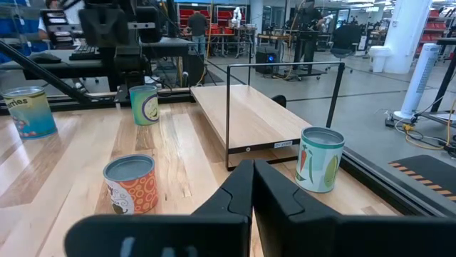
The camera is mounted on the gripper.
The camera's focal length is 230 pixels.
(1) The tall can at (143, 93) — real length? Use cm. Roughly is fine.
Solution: around 9 centimeters
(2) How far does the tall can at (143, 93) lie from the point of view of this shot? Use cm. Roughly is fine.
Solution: around 54 centimeters
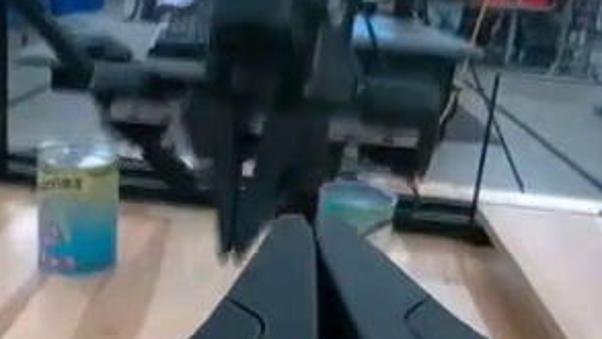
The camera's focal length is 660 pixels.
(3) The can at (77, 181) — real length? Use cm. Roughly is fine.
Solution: around 11 centimeters
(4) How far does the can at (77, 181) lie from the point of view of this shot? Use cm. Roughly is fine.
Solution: around 54 centimeters
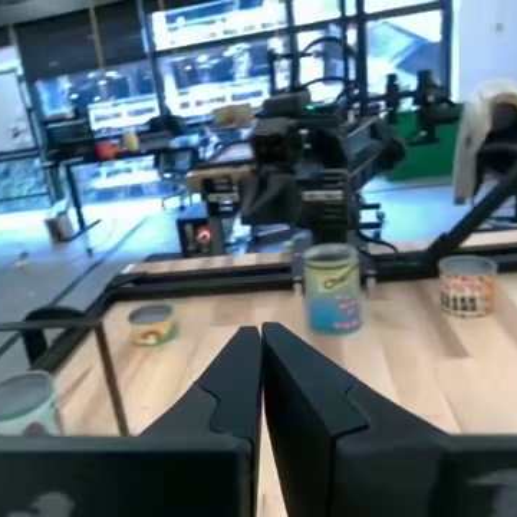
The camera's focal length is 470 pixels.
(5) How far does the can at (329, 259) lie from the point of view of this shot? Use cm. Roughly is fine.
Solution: around 56 centimeters
